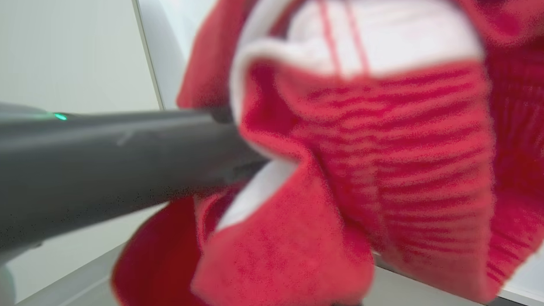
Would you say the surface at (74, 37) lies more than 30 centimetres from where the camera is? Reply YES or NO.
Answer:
YES
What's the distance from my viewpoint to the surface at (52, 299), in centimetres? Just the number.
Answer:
74.2
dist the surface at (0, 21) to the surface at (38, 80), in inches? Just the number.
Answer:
4.6
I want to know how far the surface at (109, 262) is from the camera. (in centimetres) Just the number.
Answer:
81.1
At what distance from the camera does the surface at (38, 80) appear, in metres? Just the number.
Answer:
0.664
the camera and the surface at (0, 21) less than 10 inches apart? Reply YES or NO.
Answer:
NO
